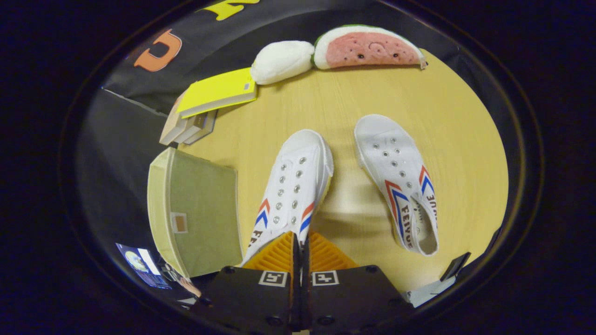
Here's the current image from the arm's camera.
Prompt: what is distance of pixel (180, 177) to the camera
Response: The depth is 19.0 centimetres.

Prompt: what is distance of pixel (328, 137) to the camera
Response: The depth is 26.5 centimetres.

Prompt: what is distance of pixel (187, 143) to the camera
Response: The depth is 42.8 centimetres.

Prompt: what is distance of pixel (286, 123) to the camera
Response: The depth is 30.8 centimetres.

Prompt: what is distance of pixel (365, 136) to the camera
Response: The depth is 19.5 centimetres.

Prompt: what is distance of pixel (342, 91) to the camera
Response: The depth is 28.1 centimetres.

